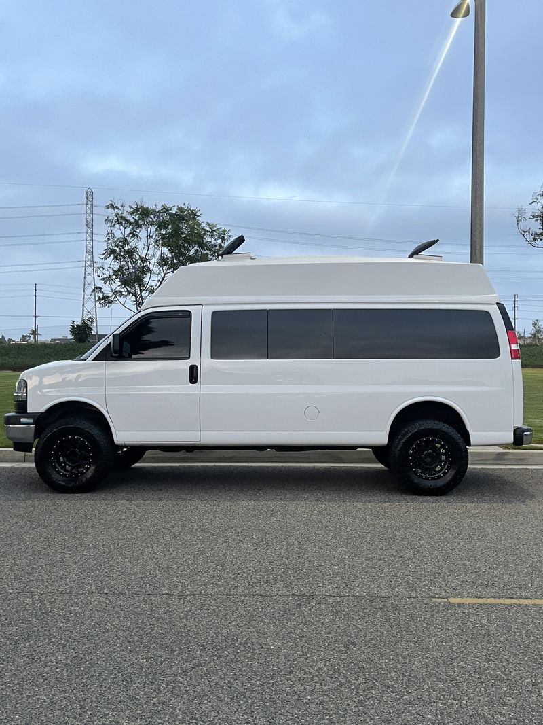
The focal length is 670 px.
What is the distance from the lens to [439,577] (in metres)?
4.71

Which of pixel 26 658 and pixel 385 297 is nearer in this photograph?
pixel 26 658

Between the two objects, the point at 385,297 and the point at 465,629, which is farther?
the point at 385,297

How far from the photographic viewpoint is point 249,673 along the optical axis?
3275 millimetres

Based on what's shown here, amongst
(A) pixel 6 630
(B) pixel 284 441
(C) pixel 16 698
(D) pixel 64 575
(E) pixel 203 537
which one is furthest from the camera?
(B) pixel 284 441

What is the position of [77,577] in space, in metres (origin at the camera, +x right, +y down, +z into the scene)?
(-1.35, 1.49, 4.70)

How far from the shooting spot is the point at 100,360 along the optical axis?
7.78 meters

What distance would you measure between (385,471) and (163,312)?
3611mm

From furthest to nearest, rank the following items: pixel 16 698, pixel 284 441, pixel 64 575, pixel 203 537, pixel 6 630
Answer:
1. pixel 284 441
2. pixel 203 537
3. pixel 64 575
4. pixel 6 630
5. pixel 16 698

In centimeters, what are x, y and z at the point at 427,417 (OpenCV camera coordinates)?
(179, 63, 775)

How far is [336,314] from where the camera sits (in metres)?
7.74

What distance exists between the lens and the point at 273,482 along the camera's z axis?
8.20 meters

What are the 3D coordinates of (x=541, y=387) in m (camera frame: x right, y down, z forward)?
(9.55, 0.89, 23.83)

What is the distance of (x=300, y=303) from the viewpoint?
7.80 metres

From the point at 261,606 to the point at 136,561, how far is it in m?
1.30

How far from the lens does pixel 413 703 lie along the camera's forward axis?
9.82 feet

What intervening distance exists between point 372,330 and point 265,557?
3375mm

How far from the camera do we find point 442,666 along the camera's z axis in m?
3.34

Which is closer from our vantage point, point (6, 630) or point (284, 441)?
point (6, 630)

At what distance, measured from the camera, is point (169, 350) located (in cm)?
780

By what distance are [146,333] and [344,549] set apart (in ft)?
12.1

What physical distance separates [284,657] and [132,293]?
34.8 m

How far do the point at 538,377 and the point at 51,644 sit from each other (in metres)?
31.6
